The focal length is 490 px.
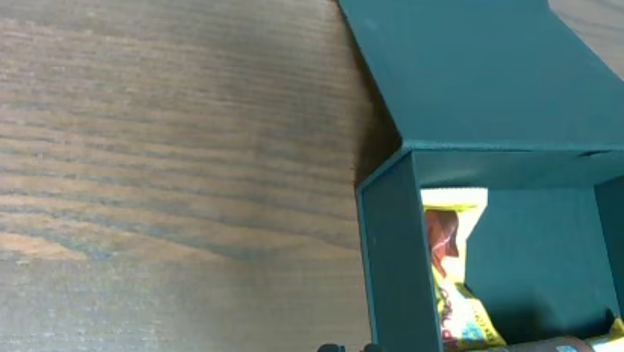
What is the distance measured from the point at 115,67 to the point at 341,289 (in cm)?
19.5

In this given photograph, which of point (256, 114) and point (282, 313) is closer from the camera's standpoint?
point (282, 313)

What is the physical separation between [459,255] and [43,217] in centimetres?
24.3

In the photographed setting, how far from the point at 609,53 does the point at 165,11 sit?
1.238ft

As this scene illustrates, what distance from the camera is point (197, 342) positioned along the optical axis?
0.909ft

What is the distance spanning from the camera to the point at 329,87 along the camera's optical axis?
347mm

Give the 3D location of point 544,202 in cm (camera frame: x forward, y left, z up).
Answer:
(35.6, -17.5, -2.0)

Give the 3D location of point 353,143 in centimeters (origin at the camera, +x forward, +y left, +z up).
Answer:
(33.8, -2.9, 2.2)

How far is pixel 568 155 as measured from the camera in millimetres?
289

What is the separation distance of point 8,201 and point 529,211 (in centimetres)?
33.3

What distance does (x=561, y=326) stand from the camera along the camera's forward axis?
330 millimetres

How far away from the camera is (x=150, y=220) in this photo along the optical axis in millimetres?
291

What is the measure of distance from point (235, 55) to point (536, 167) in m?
0.212

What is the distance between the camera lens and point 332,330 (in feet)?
0.973

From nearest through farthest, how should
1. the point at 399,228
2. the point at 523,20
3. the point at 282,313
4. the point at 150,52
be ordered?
the point at 399,228, the point at 282,313, the point at 150,52, the point at 523,20

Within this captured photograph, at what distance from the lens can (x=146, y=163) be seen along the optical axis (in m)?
0.301

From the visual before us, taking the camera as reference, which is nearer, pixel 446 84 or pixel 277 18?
pixel 446 84

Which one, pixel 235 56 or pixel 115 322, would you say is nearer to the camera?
pixel 115 322

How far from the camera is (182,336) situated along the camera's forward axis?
0.907ft

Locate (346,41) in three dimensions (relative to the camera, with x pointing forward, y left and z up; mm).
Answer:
(362, -26, 98)

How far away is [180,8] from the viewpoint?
1.108ft

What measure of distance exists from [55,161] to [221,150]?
92mm

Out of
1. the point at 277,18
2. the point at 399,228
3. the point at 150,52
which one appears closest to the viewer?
the point at 399,228
